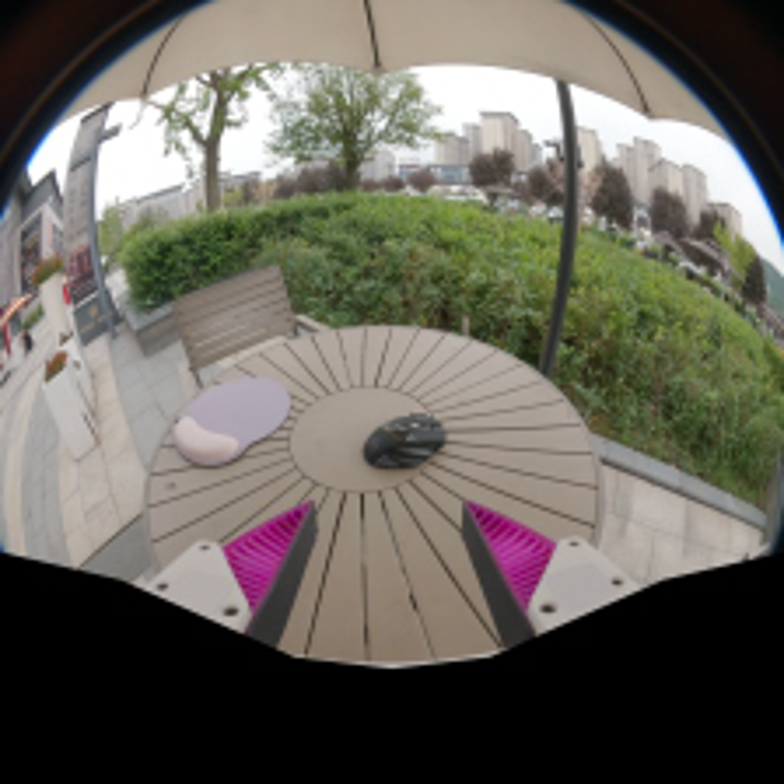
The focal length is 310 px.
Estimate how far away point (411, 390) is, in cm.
59.7
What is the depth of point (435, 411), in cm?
54.6
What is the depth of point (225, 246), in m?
2.852
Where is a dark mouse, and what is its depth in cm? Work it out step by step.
Pixel: (407, 442)
Edges: (365, 441), (442, 441)
Size in pixels = 442 − 365 = 77 px
Actual size ≈ 11.6 cm
Distance from the camera = focal length × actual size / size in pixels = 310 × 11.6 / 77 = 46.7 cm
